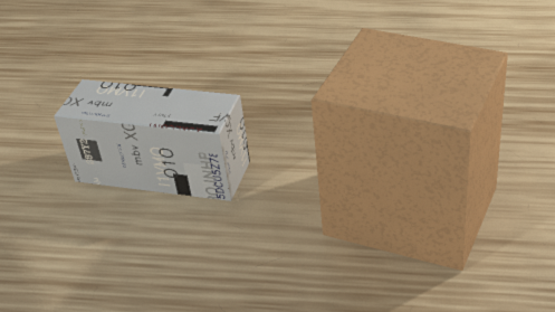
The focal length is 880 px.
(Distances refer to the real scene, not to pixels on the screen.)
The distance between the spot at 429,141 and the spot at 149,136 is 17.0 centimetres.
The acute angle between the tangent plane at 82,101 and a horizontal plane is 0 degrees.
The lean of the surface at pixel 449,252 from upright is 0 degrees.
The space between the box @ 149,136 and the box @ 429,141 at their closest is 6.2 centimetres.
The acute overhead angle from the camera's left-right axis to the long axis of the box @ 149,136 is 16 degrees.
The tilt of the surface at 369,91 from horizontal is 0 degrees.
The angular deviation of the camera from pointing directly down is 51 degrees.
